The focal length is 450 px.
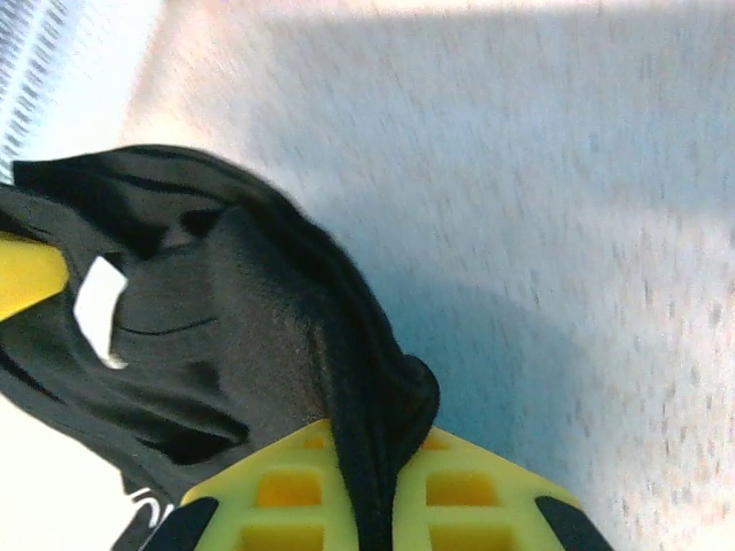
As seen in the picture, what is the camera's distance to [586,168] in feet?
0.693

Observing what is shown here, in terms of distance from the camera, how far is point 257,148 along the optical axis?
0.336 m

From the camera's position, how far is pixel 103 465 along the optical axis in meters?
0.373

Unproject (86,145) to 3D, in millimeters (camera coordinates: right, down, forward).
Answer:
(-302, -145, 476)

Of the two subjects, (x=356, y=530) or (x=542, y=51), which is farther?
(x=542, y=51)

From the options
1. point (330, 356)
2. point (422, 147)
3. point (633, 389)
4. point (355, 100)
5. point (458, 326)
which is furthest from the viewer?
point (355, 100)

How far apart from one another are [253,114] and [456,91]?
0.167m

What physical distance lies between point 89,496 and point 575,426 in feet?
1.283

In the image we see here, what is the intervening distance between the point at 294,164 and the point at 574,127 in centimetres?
18.0

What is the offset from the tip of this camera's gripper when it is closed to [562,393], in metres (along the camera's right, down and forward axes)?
(0.085, 0.016, 0.108)

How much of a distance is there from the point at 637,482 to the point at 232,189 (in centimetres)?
19.1

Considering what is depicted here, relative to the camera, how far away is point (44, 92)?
54.1cm

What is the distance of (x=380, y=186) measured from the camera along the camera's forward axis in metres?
0.272

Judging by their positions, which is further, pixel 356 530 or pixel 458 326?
pixel 458 326

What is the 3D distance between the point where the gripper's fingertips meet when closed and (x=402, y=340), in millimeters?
154

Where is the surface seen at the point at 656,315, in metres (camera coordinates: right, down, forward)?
(0.121, 0.015, 0.187)

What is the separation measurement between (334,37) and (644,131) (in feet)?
0.700

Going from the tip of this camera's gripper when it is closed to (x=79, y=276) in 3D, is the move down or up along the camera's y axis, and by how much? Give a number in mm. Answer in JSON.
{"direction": "up", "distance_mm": 36}

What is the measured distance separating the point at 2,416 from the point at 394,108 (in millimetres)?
527

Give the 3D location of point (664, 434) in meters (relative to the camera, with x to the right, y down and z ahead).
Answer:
(0.119, 0.062, 0.179)

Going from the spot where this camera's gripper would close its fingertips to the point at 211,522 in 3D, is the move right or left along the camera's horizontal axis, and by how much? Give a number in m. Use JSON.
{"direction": "left", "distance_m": 0.022}

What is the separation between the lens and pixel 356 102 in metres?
0.293

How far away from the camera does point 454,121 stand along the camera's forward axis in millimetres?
253

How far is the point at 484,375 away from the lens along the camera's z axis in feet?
0.724

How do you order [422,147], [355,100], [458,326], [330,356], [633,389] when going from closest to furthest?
[330,356] < [633,389] < [458,326] < [422,147] < [355,100]

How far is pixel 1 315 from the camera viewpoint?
152 millimetres

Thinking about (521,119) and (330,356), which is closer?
(330,356)
